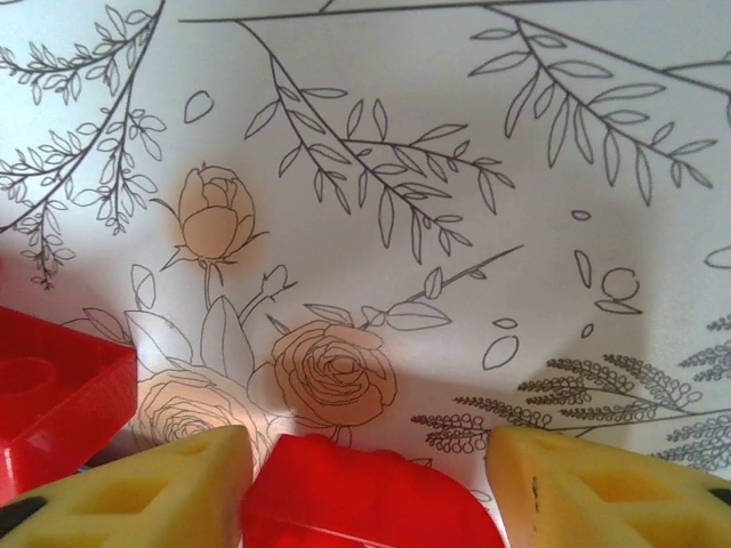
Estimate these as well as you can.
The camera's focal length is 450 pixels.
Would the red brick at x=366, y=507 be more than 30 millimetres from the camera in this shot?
Yes.
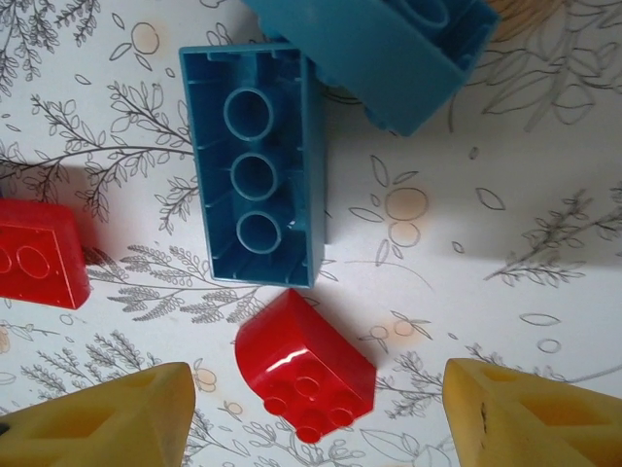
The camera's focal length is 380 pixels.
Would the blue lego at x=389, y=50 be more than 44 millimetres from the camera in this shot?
Yes.
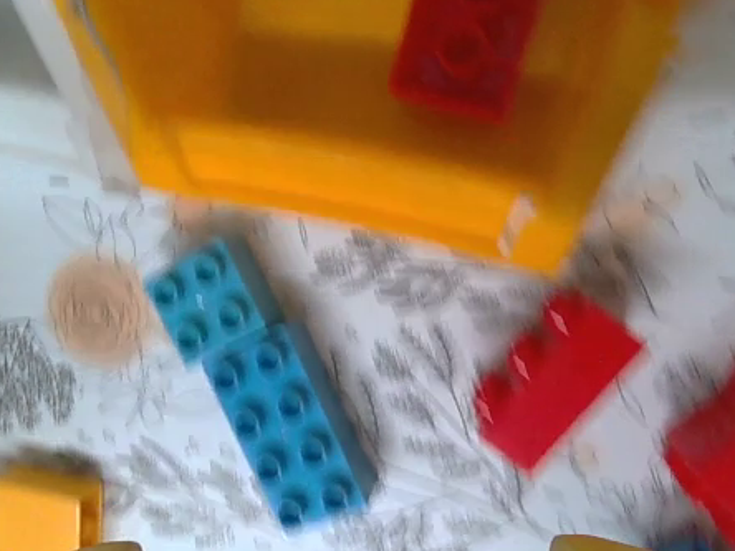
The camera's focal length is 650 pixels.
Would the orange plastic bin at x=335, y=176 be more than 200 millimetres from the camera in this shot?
No.
